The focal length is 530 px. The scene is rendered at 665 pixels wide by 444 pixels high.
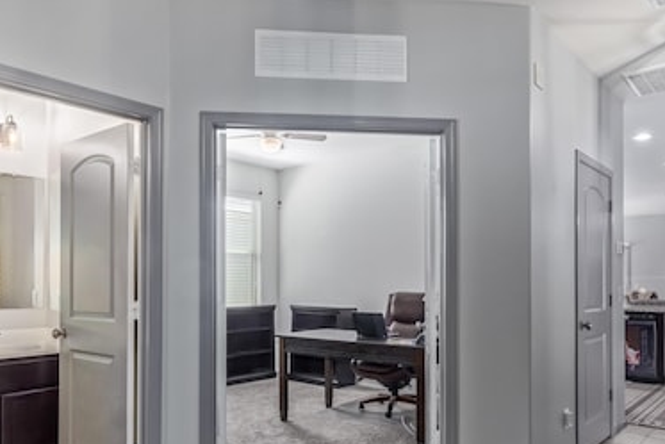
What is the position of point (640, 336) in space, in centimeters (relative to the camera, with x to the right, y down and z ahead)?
(363, 134, 596)

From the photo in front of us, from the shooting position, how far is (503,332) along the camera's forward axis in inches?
111

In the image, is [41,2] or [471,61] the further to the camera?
[471,61]

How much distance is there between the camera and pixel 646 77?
386 cm

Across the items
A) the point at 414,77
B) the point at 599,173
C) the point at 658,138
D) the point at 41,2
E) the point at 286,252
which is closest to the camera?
the point at 41,2

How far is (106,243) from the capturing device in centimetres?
298

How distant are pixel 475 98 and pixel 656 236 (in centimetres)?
1076

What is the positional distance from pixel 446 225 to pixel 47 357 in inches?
102

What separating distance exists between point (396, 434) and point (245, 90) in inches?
113

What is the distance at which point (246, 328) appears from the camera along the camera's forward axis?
644 cm

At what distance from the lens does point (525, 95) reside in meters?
2.94

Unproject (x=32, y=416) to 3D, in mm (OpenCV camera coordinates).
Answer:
(-1826, 1201, 3333)

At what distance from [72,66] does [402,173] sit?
4187mm

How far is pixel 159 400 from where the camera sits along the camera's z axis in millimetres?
2701

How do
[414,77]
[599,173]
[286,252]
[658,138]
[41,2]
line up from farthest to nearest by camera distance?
[286,252] → [658,138] → [599,173] → [414,77] → [41,2]

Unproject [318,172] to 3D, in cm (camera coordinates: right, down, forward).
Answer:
(-16, -63, 704)

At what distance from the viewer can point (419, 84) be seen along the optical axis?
2941 mm

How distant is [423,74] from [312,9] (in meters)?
0.68

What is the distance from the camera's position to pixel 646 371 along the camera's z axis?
587 centimetres

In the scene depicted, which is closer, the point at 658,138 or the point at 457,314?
the point at 457,314

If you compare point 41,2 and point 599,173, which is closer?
point 41,2

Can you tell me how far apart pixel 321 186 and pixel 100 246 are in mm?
4183

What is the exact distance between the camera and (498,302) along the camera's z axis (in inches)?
112
